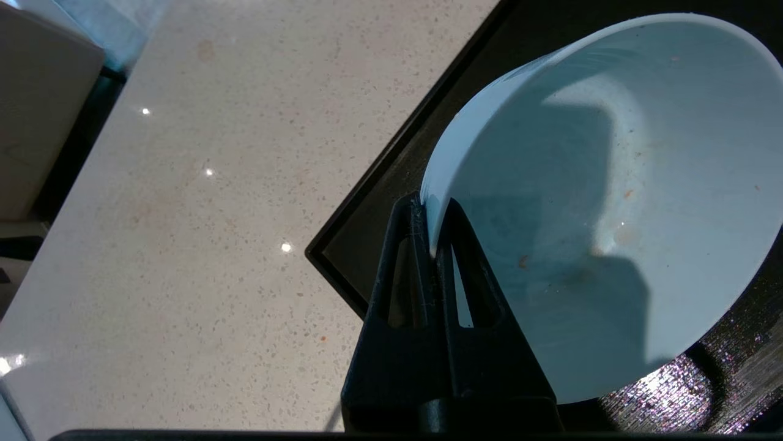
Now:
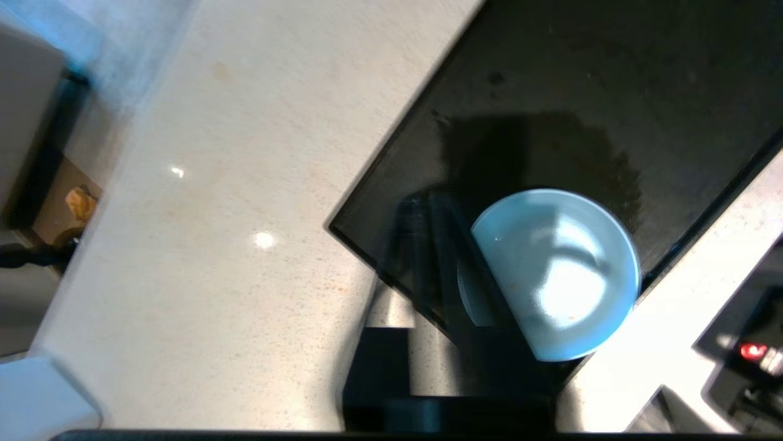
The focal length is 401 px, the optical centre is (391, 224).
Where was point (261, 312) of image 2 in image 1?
[223, 356]
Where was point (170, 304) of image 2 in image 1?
[123, 330]
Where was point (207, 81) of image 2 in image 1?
[191, 62]
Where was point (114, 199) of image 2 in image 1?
[80, 198]
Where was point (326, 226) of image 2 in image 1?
[311, 253]
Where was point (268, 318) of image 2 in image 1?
[230, 365]
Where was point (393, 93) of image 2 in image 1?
[411, 79]
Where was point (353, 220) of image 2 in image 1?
[346, 247]
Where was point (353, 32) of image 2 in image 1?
[366, 1]
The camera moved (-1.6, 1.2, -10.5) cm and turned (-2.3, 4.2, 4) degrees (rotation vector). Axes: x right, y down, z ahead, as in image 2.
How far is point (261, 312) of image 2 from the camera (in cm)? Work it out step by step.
In image 1: (223, 356)
Lens distortion: small
Corrected for the turn = (223, 356) rotated by (2.3, -4.2, -4) degrees = (199, 355)
Disparity in x = 199 - 261 = -62 px
Pixels from centre = 199 - 391 = -192 px
Depth = (focal length * move right - pixels from centre * move ahead) / disparity = (401 * (-1.6) - (-192) * (-10.5)) / (-62) = (-641.6 - 2016) / (-62) = -2657.6 / (-62) = 42.9 cm
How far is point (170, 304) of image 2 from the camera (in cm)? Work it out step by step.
In image 1: (123, 330)
Lens distortion: small
Corrected for the turn = (123, 330) rotated by (2.3, -4.2, -4) degrees = (90, 338)
Disparity in x = 90 - 170 = -80 px
Pixels from centre = 90 - 391 = -301 px
Depth = (focal length * move right - pixels from centre * move ahead) / disparity = (401 * (-1.6) - (-301) * (-10.5)) / (-80) = (-641.6 - 3160.5) / (-80) = -3802.1 / (-80) = 47.5 cm
